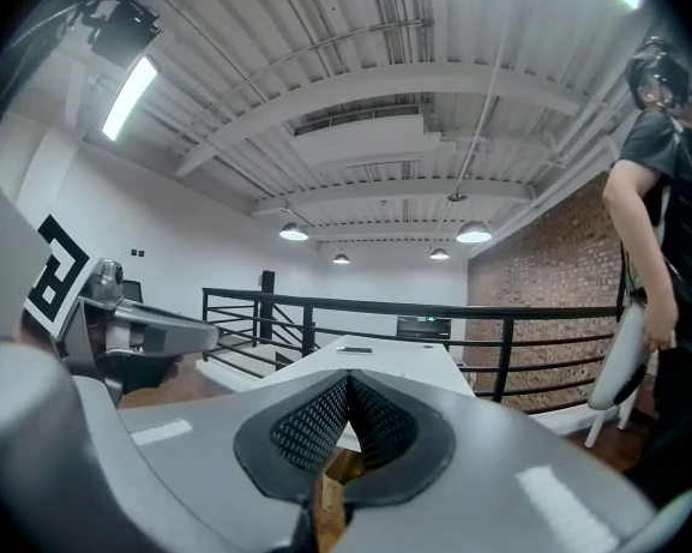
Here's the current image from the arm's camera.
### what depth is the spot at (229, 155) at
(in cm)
230.4 cm

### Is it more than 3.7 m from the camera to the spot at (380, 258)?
Yes

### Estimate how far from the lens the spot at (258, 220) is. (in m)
4.137 m

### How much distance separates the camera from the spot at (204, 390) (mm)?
1356 mm

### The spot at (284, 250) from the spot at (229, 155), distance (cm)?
310.5 cm

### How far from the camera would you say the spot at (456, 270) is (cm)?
523.4 cm

